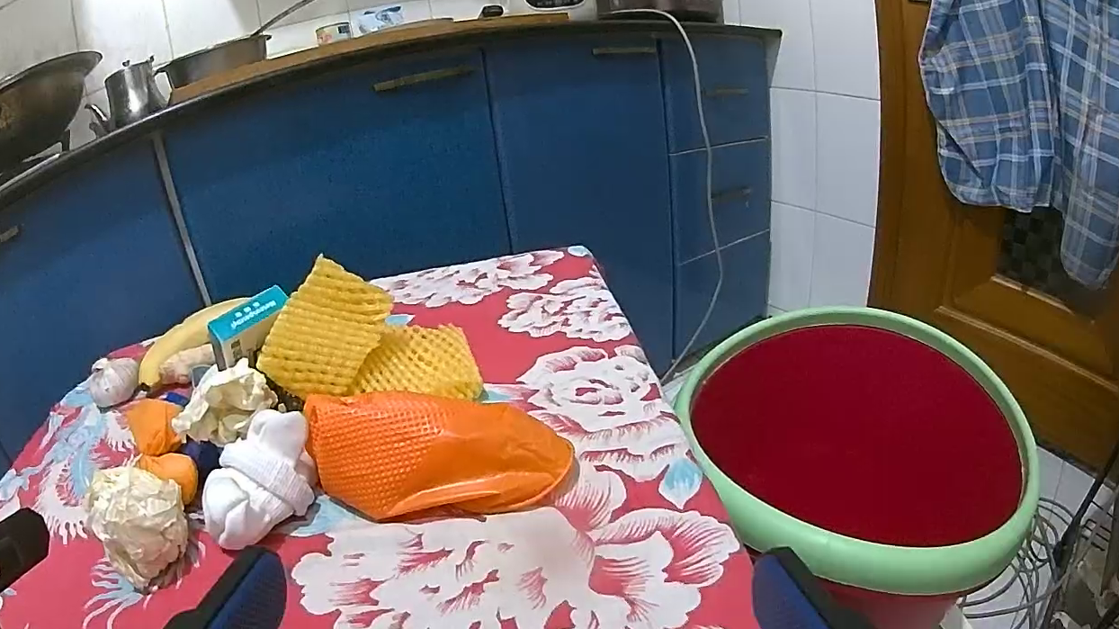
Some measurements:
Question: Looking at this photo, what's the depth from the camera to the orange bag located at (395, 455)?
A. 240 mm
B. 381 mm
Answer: A

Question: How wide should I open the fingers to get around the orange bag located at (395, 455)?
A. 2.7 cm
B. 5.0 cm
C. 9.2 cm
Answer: B

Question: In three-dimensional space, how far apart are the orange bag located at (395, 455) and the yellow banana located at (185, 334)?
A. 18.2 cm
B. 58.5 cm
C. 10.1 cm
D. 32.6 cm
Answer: D

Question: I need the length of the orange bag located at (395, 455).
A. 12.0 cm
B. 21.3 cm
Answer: A

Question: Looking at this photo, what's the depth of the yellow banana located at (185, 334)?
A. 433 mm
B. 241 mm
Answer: A

